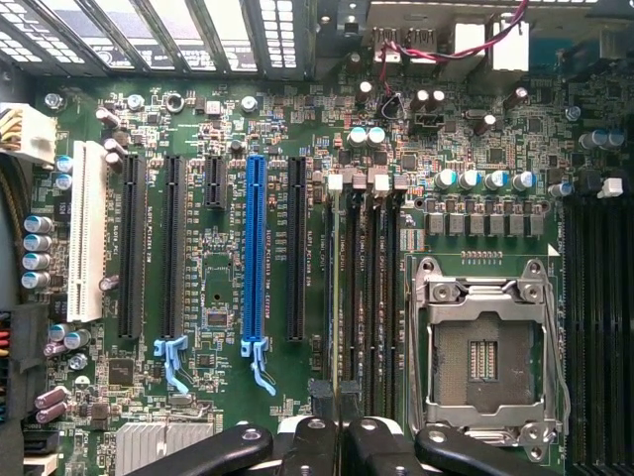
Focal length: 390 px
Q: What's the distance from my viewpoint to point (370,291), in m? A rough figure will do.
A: The camera is 0.20 metres from point (370,291).
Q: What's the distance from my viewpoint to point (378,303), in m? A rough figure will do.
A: The camera is 0.20 metres from point (378,303).
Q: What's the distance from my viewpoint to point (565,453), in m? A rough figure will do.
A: The camera is 0.20 metres from point (565,453).
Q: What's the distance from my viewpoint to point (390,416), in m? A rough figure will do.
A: The camera is 0.19 metres from point (390,416).
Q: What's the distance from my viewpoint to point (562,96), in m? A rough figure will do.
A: The camera is 0.21 metres from point (562,96).
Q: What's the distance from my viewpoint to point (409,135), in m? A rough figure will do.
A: The camera is 0.20 metres from point (409,135).
